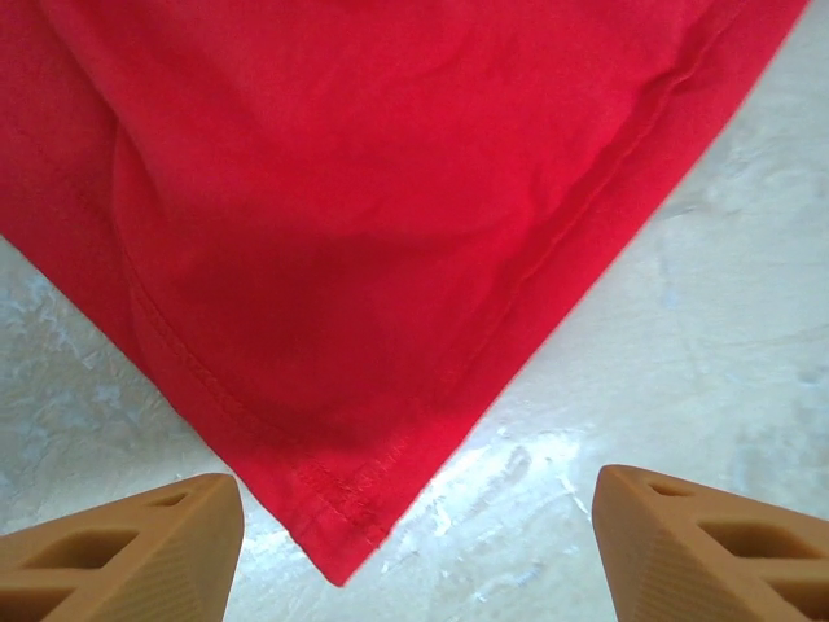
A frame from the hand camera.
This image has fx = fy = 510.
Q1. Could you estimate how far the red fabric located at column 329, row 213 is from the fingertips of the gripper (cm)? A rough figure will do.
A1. 9

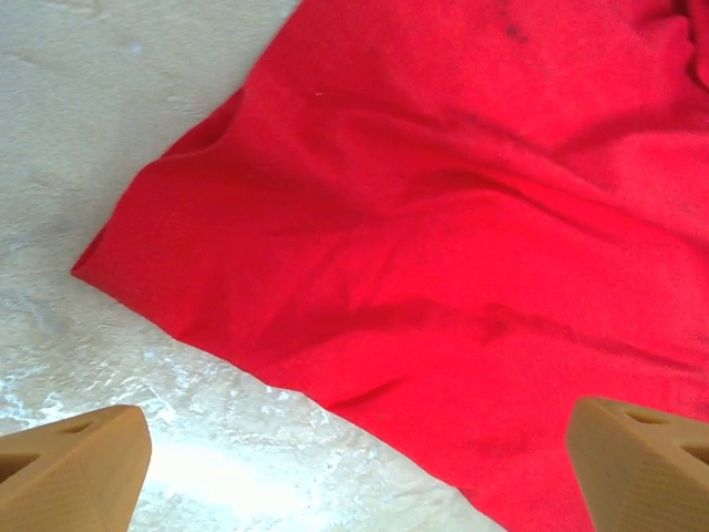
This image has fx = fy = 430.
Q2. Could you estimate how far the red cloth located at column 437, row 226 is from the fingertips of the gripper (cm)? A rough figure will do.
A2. 10

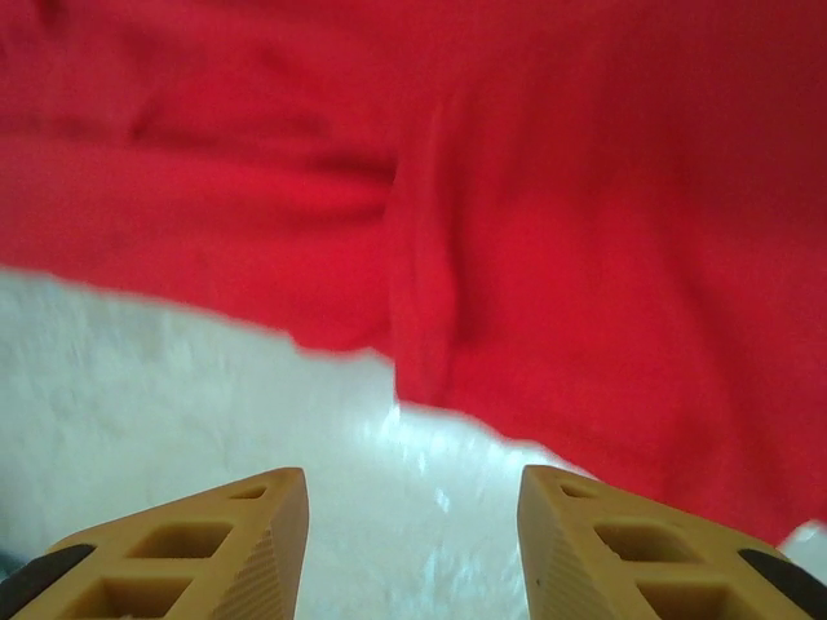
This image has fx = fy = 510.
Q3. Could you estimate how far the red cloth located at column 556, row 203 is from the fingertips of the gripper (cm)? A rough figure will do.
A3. 12

